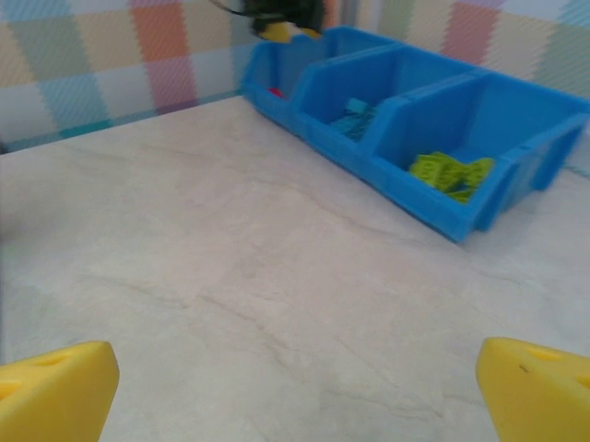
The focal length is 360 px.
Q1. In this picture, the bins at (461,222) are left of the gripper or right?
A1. Right, I think.

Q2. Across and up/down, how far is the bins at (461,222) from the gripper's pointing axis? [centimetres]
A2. You'd move 16.9 centimetres to the right and 8.8 centimetres down.

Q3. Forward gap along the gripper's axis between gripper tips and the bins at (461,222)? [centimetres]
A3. Estimated 25.9 centimetres.

